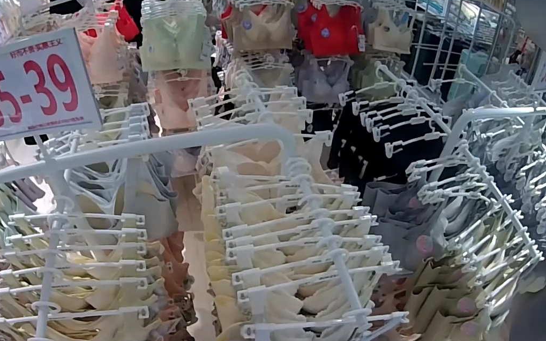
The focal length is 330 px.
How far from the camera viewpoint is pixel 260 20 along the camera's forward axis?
141.2cm

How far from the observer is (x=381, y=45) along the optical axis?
1.657 metres

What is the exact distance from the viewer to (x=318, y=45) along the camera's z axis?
1.527 metres

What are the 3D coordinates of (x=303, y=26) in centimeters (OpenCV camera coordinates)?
(19.1, -72.6, 156.9)

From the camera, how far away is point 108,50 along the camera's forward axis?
3.945 ft

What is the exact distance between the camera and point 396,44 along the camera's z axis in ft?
5.426

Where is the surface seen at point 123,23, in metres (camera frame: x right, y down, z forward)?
(-0.688, -0.764, 1.417)

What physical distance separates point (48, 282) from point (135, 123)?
16.35 inches

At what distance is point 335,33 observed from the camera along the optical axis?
152.2cm

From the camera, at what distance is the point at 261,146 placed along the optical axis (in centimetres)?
83.6

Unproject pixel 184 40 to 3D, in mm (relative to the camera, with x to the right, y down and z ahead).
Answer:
(-331, -541, 1244)

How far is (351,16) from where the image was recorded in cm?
153.2

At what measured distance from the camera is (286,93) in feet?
2.709
